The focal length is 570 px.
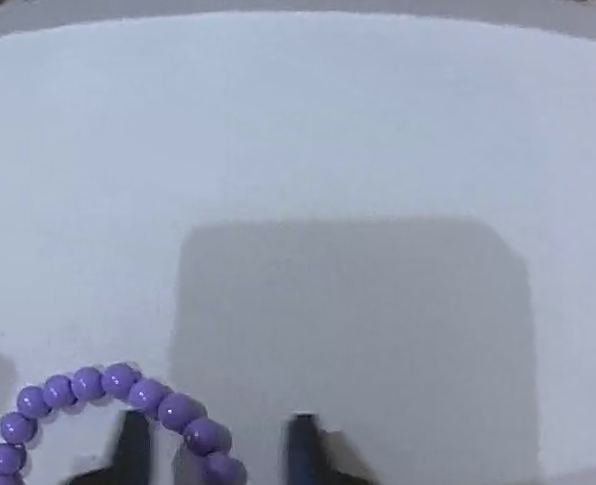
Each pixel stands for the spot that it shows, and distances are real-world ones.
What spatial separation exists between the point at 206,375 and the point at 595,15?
169 mm

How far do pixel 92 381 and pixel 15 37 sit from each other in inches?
6.34

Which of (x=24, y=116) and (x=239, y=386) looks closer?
(x=239, y=386)

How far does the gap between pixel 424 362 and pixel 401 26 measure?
113 mm

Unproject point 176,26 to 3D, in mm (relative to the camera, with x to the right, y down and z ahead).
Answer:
(-43, -81, 198)

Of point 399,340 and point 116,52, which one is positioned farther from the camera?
point 116,52

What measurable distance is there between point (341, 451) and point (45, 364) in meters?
0.086

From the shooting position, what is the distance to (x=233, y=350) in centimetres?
14.3

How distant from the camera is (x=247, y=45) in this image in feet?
0.617

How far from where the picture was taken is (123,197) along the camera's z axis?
16.8 cm

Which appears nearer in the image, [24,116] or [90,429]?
[90,429]

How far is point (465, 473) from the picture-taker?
0.123 m

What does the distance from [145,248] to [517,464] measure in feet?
0.382

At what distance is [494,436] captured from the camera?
126mm

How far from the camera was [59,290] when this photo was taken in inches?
6.20

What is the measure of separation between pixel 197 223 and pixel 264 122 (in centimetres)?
3.9

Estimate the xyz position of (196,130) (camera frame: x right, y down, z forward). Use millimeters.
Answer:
(-31, -36, 176)

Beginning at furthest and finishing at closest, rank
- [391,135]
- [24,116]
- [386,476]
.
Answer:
[24,116]
[391,135]
[386,476]

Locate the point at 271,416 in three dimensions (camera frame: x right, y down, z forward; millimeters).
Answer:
(-6, 43, 135)

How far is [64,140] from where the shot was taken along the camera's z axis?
18.3 cm

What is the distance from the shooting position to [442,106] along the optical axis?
168mm

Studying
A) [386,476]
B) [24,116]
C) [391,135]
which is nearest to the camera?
[386,476]

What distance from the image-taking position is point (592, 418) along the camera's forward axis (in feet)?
0.406
